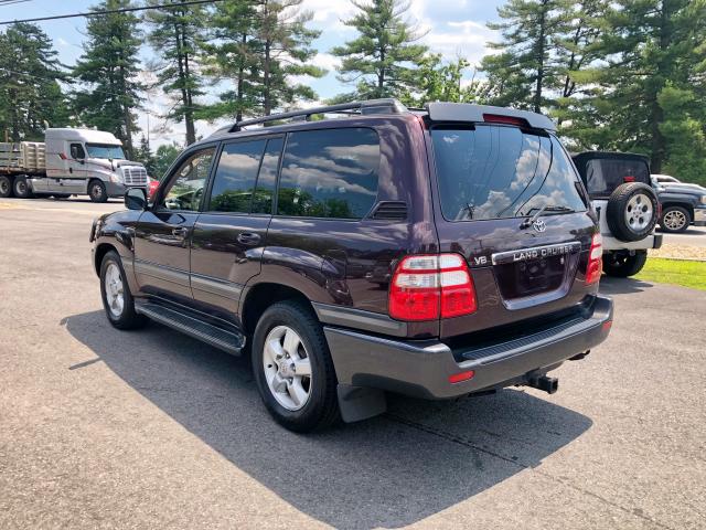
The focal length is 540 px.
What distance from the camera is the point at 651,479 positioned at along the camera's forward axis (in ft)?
9.38

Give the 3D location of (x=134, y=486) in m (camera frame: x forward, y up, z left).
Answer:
(2.78, -1.13, 1.12)

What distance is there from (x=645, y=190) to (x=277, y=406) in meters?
6.18

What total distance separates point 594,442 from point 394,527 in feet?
4.90

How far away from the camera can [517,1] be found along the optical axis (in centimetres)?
3716

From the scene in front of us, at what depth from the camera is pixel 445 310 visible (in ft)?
9.04

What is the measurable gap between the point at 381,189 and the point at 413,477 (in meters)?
1.56

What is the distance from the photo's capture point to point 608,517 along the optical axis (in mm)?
2537

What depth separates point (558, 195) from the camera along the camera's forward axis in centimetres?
354

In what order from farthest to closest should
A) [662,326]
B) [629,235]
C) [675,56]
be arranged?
[675,56], [629,235], [662,326]

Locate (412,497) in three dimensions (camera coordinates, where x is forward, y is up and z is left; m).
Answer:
(2.72, -1.16, -0.30)

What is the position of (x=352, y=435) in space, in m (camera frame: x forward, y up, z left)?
(3.37, -1.06, 0.00)

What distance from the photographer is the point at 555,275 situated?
331 cm

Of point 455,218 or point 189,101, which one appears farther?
point 189,101

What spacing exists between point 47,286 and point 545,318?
683 centimetres

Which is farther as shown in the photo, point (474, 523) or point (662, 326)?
point (662, 326)

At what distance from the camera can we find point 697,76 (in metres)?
29.7

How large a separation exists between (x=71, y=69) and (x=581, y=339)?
198 ft

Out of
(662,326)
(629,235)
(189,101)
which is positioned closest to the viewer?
(662,326)

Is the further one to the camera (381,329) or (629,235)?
(629,235)

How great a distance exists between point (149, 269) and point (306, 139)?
2194 millimetres

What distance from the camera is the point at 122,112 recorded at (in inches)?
2024

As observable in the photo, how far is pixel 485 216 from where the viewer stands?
2.99m
